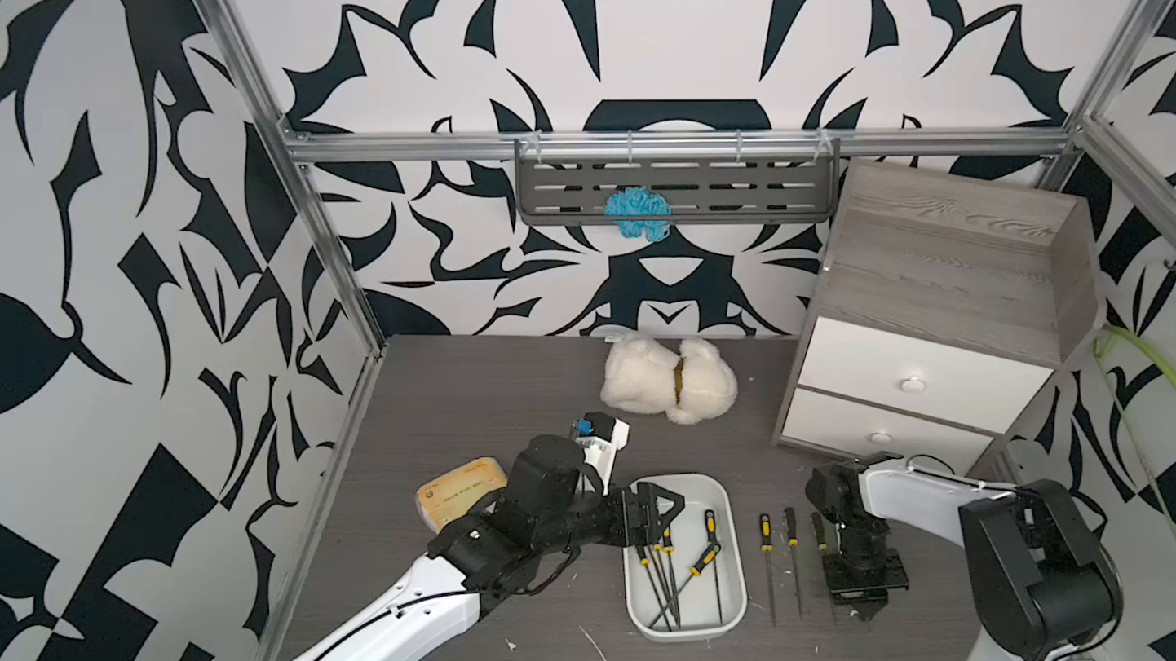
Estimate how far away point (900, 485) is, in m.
0.649
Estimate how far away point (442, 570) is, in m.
0.529
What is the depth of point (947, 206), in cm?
91.8
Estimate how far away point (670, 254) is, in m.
1.121
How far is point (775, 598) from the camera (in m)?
0.904
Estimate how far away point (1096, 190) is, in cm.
88.3
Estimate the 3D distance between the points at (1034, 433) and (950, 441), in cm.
25.6
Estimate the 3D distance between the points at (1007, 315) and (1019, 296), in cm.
4.7
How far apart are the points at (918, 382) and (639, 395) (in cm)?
42.9
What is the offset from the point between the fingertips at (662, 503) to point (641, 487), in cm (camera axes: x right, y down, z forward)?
-2.5, -3.0, -8.0
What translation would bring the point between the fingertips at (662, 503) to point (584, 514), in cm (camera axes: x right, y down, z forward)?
-8.5, -0.6, -11.1
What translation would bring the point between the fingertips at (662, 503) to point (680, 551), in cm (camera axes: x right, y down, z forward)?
3.3, 10.4, 18.7
